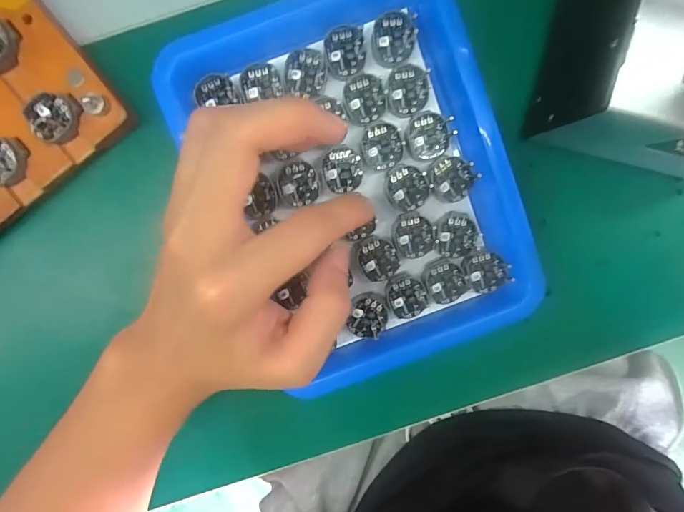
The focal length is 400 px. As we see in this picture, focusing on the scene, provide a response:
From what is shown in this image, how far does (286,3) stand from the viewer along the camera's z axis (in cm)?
23.5

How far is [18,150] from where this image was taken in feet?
0.752

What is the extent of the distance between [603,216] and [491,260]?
3.61 inches

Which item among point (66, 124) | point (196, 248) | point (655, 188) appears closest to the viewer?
point (196, 248)

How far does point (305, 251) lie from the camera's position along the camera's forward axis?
0.537ft

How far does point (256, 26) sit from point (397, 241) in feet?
0.490

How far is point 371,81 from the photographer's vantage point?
239mm

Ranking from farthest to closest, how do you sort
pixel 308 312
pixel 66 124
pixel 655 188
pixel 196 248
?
pixel 655 188 > pixel 66 124 > pixel 308 312 > pixel 196 248

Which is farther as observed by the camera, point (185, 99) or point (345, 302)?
point (185, 99)

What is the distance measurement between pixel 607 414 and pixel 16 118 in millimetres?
499

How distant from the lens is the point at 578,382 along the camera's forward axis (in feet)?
1.230

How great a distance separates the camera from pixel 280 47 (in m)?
0.248

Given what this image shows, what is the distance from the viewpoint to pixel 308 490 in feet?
1.177

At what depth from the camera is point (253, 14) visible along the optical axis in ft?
0.769

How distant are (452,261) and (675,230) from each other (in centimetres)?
15.6

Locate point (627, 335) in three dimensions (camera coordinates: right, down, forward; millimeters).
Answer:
(193, 54, 274)

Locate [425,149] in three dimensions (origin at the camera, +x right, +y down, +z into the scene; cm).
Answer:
(5.0, -6.4, 24.3)

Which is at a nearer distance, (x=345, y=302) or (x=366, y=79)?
(x=345, y=302)

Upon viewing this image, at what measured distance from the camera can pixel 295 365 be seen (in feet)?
0.575

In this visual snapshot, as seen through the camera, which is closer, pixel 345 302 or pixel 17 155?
pixel 345 302

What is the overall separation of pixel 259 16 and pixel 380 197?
0.415 ft

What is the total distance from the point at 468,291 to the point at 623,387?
22.6 centimetres

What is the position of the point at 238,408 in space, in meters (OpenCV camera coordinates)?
(-0.067, 0.098, 0.261)
